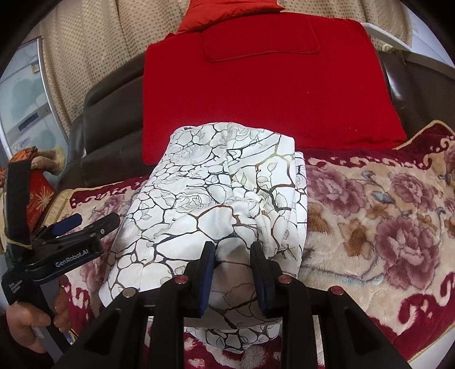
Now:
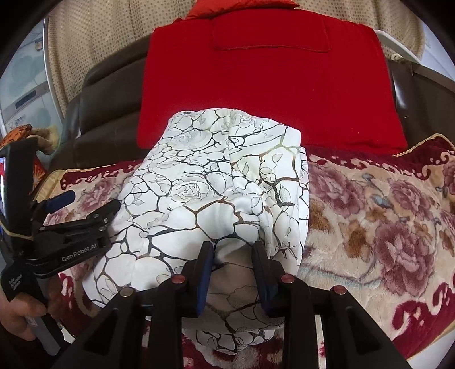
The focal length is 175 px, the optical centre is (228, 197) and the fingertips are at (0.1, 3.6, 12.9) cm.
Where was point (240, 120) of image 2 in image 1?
[237, 133]
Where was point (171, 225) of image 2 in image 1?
[173, 232]
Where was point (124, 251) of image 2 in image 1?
[134, 261]
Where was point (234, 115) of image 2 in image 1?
[231, 129]
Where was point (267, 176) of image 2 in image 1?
[264, 184]
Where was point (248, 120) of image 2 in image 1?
[243, 132]
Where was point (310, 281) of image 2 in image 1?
[310, 281]
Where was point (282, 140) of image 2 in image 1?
[276, 149]
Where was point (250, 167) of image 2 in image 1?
[248, 177]
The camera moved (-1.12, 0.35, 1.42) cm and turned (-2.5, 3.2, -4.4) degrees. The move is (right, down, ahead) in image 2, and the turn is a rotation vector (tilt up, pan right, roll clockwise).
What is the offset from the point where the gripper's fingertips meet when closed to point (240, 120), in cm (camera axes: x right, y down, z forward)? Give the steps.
In image 1: (237, 133)
Lens distortion: small
Without the rotation = (237, 133) rotated by (2.5, -3.2, 4.4) degrees = (233, 125)
Disparity in x = 233 - 240 = -7 px, too small to triangulate
Depth by eye ≈ 21.7 cm
Right of the camera ≈ 1.6 cm
Down from the camera ≈ -10.3 cm
Offset = (right, down, depth) - fingertips = (1.6, -10.3, 21.7) - (0.1, 3.6, 12.9) = (1.5, -13.9, 8.8) cm
Between the fingers? no
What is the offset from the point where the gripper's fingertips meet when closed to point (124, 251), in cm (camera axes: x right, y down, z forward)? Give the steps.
In image 1: (134, 261)
Lens distortion: too large to triangulate
Depth by eye ≈ 12.1 cm
Right of the camera ≈ -8.6 cm
Down from the camera ≈ 4.5 cm
Offset = (right, down, depth) - fingertips = (-8.6, 4.5, 12.1) - (0.1, 3.6, 12.9) = (-8.7, 0.9, -0.8) cm
Between the fingers? no
